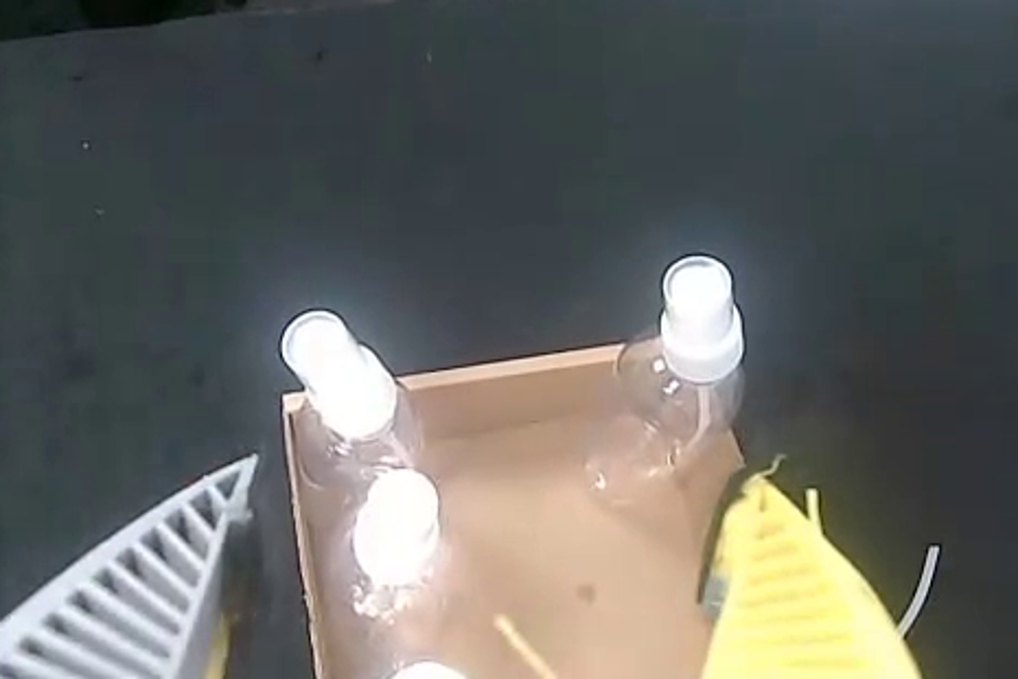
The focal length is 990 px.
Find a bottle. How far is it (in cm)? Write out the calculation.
Position in the image: (675, 377)
Opposite edges: (616, 367), (738, 404)
Size in the image = √((738 − 616)² + (404 − 367)²) = 127 px
Actual size ≈ 4.3 cm
Depth = focal length × actual size ÷ size in the image = 990 × 4.3 ÷ 127 = 33.5 cm
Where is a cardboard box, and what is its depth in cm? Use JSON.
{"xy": [594, 583], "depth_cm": 38.7}
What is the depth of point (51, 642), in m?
0.09
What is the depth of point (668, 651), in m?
0.37
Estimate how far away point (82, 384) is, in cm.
42.3
